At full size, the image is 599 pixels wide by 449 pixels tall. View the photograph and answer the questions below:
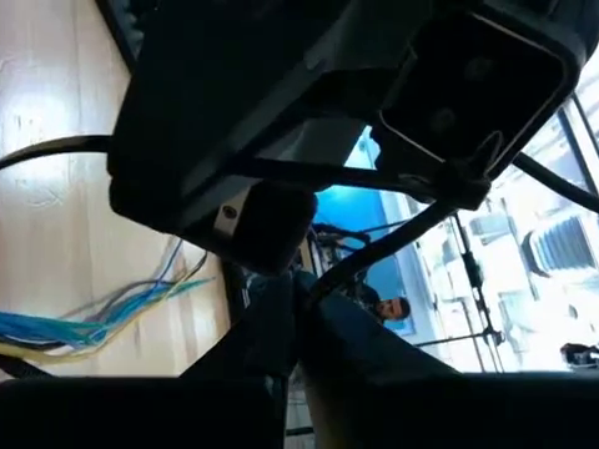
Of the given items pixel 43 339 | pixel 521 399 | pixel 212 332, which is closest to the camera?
pixel 521 399

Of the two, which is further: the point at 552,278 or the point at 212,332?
the point at 552,278

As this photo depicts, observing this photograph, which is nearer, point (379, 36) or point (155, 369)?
point (379, 36)

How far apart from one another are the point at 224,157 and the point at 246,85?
0.038 ft

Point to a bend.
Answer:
(451, 187)

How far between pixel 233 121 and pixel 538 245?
364.1 cm

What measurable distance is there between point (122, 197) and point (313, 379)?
5.0cm

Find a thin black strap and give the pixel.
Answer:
(345, 270)

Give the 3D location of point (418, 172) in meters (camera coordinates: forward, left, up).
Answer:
(0.151, -0.043, 0.019)

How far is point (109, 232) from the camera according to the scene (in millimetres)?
240

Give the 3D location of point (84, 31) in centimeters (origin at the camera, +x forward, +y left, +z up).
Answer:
(26.1, 14.5, 13.1)

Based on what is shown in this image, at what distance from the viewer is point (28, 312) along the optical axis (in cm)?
16.4

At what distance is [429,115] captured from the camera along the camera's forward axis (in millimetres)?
141

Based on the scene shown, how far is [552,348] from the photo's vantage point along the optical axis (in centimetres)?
312.1

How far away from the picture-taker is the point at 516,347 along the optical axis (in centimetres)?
319.5

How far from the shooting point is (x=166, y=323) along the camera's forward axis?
0.290 meters

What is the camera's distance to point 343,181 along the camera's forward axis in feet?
0.263

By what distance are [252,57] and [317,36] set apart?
16mm

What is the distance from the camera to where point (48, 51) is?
21.7 cm
